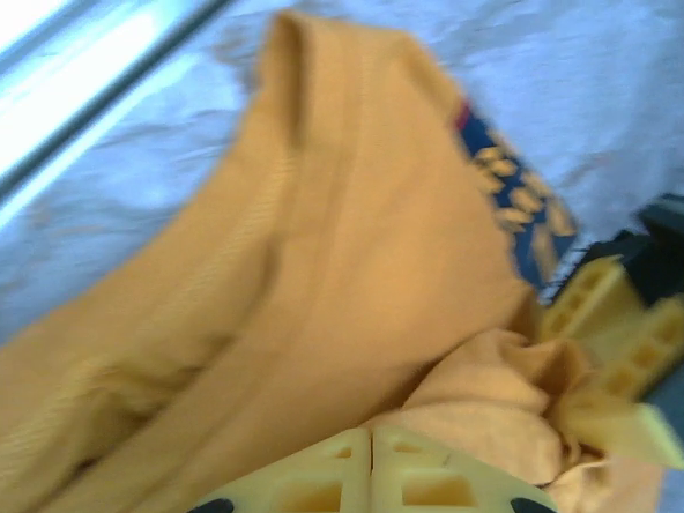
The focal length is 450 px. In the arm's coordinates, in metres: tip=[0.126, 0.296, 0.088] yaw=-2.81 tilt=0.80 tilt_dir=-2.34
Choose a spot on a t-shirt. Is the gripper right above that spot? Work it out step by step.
T-shirt: at (342, 266)
Spot straight below the gripper: (243, 384)
Gap right in the picture ~ 0.041 m
Gap up in the picture ~ 0.032 m
Picture right, in the arm's axes = (cos(yaw), sin(yaw)) = (cos(-2.81), sin(-2.81)) = (-0.946, -0.326)
Picture up, in the arm's axes = (-sin(yaw), cos(yaw)) = (0.326, -0.946)
Move = gap right * picture right + gap up * picture up = 0.041 * (-0.946, -0.326) + 0.032 * (0.326, -0.946) = (-0.028, -0.044) m
Goal = tip + move = (0.126, 0.296) + (-0.028, -0.044) = (0.098, 0.252) m
Distance to move = sqrt((-0.028)**2 + (-0.044)**2) = 0.052 m
Lined up (within 0.02 m)? 0.052 >= 0.02, so no
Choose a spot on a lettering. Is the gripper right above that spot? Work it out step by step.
Lettering: at (514, 209)
Spot straight below the gripper: (243, 384)
Gap right in the picture ~ 0.150 m
Gap up in the picture ~ 0.053 m
Picture right, in the arm's axes = (cos(yaw), sin(yaw)) = (cos(-2.81), sin(-2.81)) = (-0.946, -0.326)
Picture up, in the arm's axes = (-sin(yaw), cos(yaw)) = (0.326, -0.946)
Move = gap right * picture right + gap up * picture up = 0.150 * (-0.946, -0.326) + 0.053 * (0.326, -0.946) = (-0.125, -0.099) m
Goal = tip + move = (0.126, 0.296) + (-0.125, -0.099) = (0.001, 0.197) m
Distance to move = sqrt((-0.125)**2 + (-0.099)**2) = 0.159 m
Lined up (within 0.02 m)? 0.159 >= 0.02, so no
